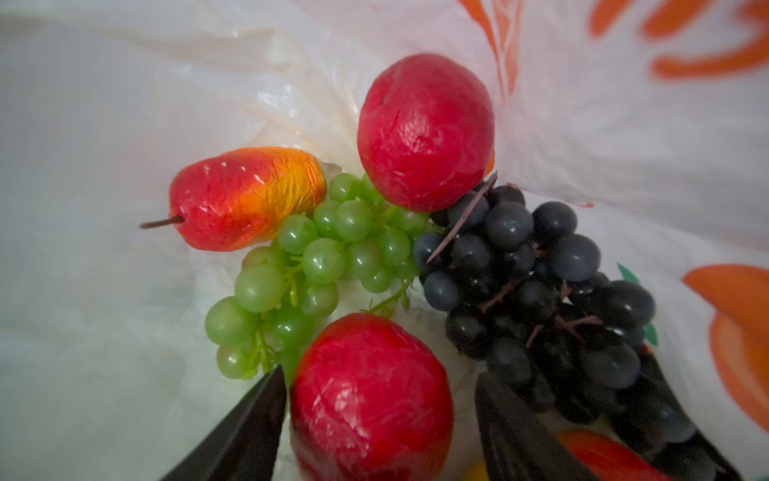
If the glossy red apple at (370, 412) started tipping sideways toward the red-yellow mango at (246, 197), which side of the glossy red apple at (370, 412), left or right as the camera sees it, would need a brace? left
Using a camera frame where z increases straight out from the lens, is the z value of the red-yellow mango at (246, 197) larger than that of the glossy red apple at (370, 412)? yes
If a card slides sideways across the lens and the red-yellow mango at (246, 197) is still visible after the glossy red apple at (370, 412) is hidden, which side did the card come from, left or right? right
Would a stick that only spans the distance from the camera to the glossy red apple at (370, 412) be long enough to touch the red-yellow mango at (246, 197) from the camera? no
